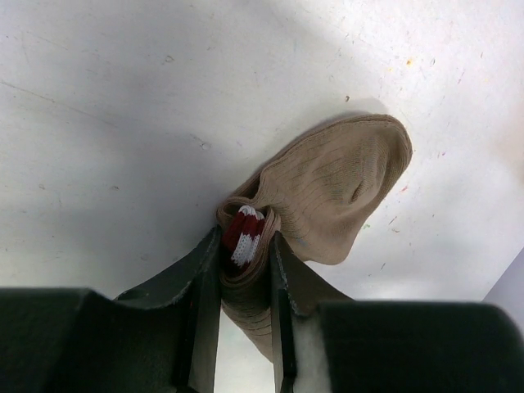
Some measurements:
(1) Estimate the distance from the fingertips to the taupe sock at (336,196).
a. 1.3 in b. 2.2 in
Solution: b
